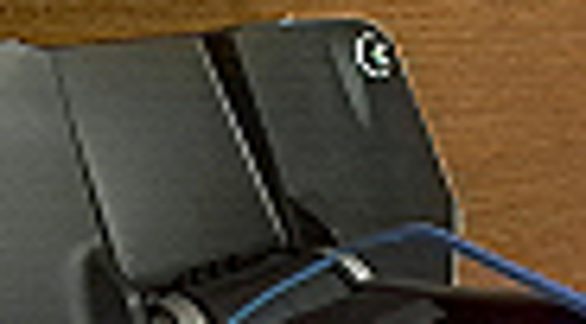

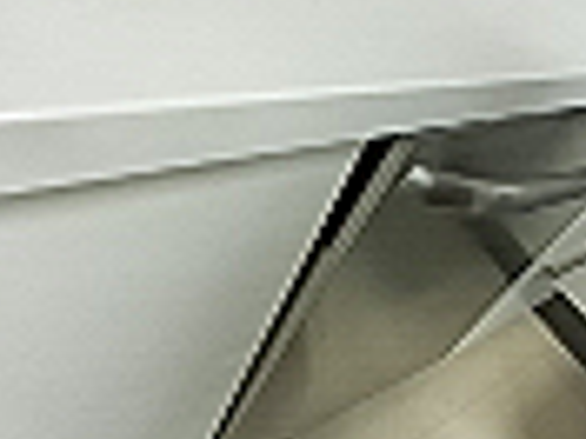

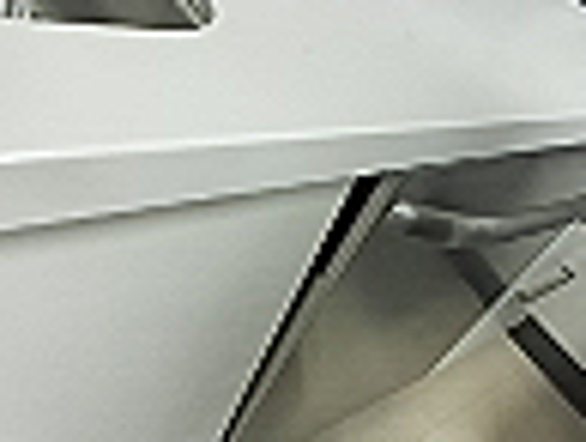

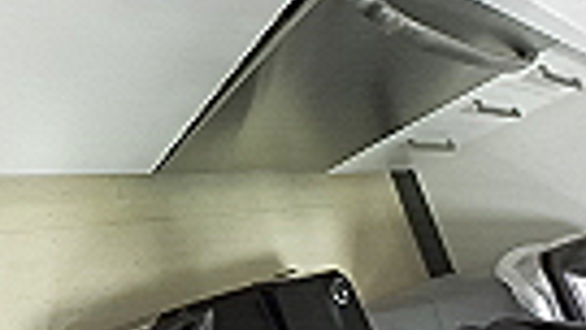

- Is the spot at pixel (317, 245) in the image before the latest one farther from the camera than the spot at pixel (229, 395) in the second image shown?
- No.
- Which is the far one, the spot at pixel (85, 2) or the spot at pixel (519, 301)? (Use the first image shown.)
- The spot at pixel (85, 2).
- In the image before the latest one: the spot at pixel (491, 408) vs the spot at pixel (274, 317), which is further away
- The spot at pixel (491, 408).
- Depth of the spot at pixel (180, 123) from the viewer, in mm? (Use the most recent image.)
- 795 millimeters.
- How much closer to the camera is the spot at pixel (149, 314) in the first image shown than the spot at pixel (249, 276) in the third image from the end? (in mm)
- 75 millimeters.
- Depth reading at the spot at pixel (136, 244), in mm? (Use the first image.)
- 498 millimeters.
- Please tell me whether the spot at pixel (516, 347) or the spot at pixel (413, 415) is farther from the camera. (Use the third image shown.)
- The spot at pixel (516, 347).
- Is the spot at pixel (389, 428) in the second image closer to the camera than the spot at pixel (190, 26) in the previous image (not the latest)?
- No.
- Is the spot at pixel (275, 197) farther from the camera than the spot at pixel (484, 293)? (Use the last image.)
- Yes.
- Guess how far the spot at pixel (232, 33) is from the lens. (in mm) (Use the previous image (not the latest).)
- 386 millimeters.
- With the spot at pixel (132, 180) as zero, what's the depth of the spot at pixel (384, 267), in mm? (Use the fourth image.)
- 452 millimeters.
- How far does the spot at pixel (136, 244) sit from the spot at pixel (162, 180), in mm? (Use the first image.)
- 68 millimeters.
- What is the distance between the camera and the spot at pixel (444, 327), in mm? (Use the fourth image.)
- 1028 millimeters.
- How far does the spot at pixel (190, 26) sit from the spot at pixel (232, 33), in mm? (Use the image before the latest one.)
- 35 millimeters.
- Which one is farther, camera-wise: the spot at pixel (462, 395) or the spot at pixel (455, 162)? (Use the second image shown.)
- The spot at pixel (462, 395).
